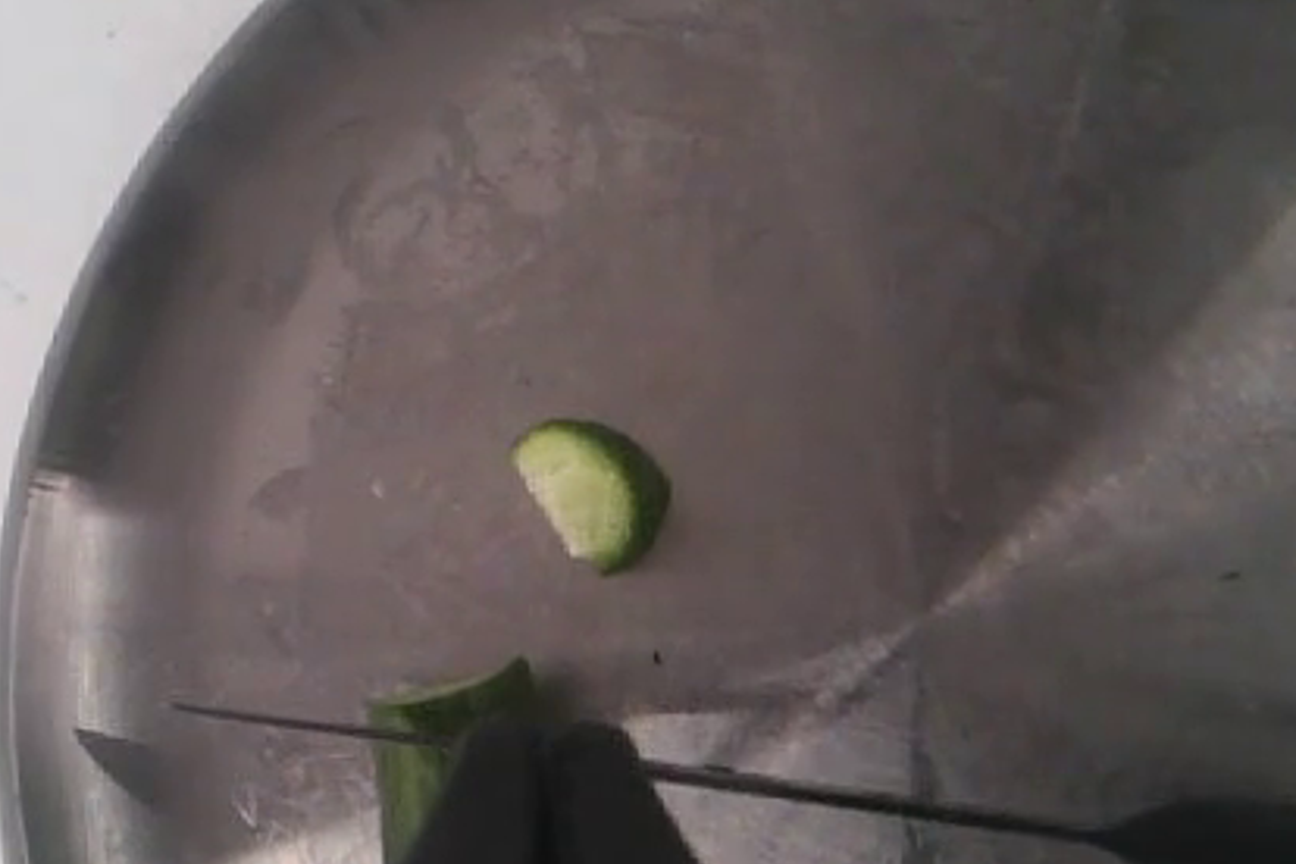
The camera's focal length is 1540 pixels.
Q: Teleop here, how wide is the small cut slice so I can set the jaws?
[1] 0.7 in [2] 1.5 in
A: 1
Q: Let me check the distance from the small cut slice at (593,496) to the thin blade at (846,799).
[1] 2.1 in [2] 0.8 in [3] 1.3 in
A: 1
